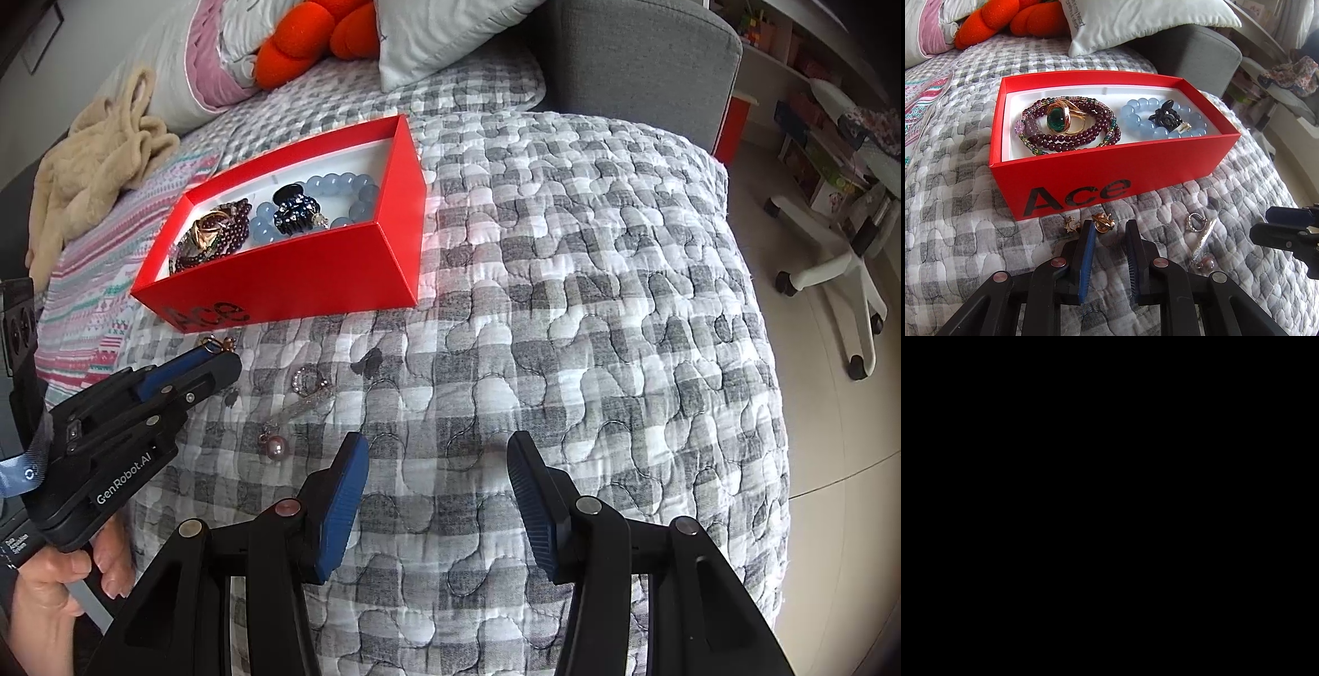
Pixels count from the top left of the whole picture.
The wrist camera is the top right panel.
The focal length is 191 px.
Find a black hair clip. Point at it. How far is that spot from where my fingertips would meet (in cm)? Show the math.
Where the fingertips would meet: at (1112, 223), depth ≈ 13.1 cm
Black hair clip: at (1168, 118), depth ≈ 13.6 cm
Ahead = object depth − fingertip depth = 13.6 − 13.1 = 0.5 cm
Right of the fingertips ≈ 4.2 cm
Down from the fingertips ≈ -7.7 cm
Straight-line distance = √(ahead² + right² + down²) = √(0.5² + 4.2² + (-7.7)²) = 8.8 cm
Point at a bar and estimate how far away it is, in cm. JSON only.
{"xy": [1203, 239], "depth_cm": 13.0}
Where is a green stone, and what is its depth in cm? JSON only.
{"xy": [1057, 120], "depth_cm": 11.2}
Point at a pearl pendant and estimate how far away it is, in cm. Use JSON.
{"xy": [1206, 263], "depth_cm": 11.2}
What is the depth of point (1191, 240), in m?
0.13
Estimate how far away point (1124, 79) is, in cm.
16.0
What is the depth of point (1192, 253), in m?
0.12
